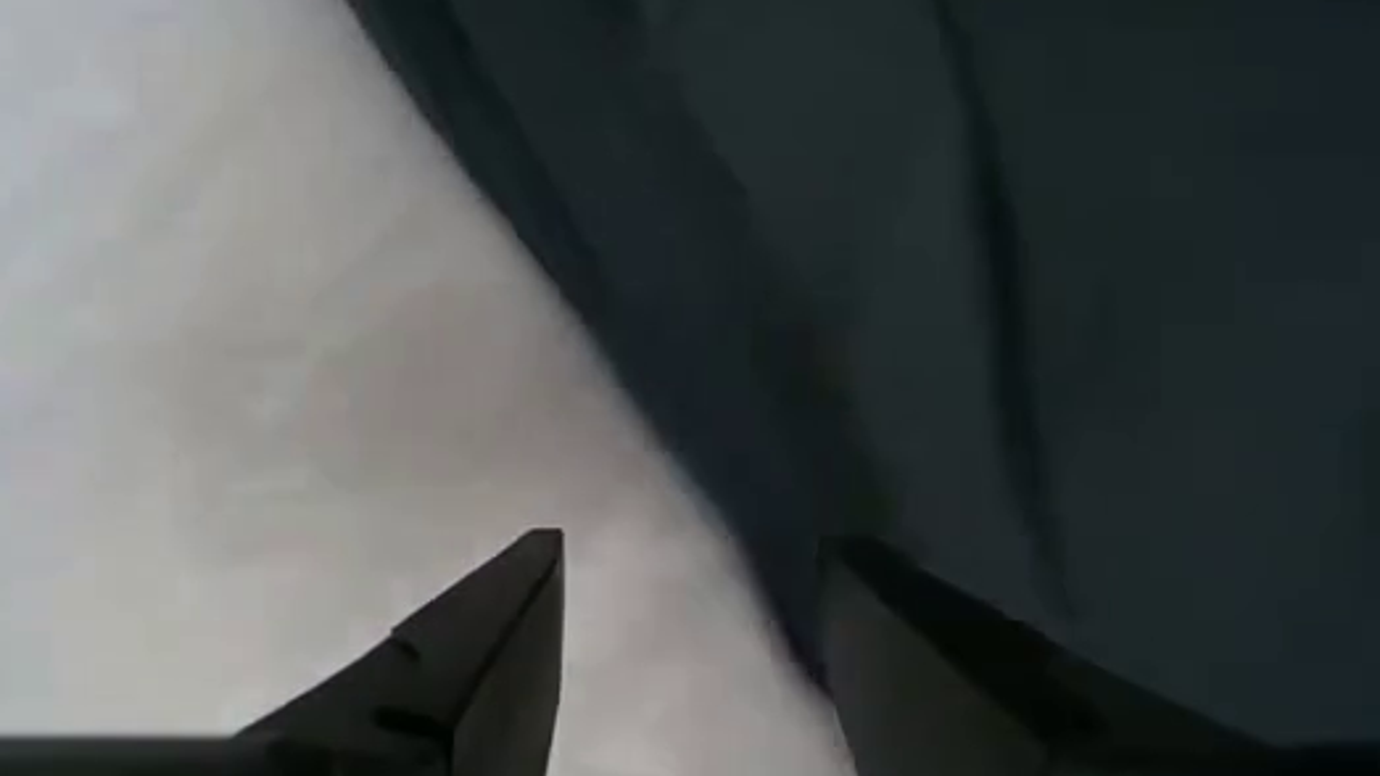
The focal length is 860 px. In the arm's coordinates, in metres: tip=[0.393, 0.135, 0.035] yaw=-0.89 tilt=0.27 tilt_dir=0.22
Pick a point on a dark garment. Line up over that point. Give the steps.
Dark garment: at (974, 207)
Where the gripper would land: (647, 516)
Gap right in the picture ≈ 0.054 m
Gap up in the picture ≈ 0.050 m
Picture right, in the arm's axes = (cos(yaw), sin(yaw)) = (cos(-0.89), sin(-0.89)) = (0.629, -0.777)
Picture up, in the arm's axes = (-sin(yaw), cos(yaw)) = (0.777, 0.629)
Move = gap right · picture right + gap up · picture up = 0.054 · (0.629, -0.777) + 0.050 · (0.777, 0.629) = (0.073, -0.011) m
Goal = tip + move = (0.393, 0.135) + (0.073, -0.011) = (0.466, 0.124) m
Distance to move = √(0.073² + (-0.011)²) = 0.074 m
Lined up before the move (within 0.02 m)? 0.074 ≥ 0.02, so no
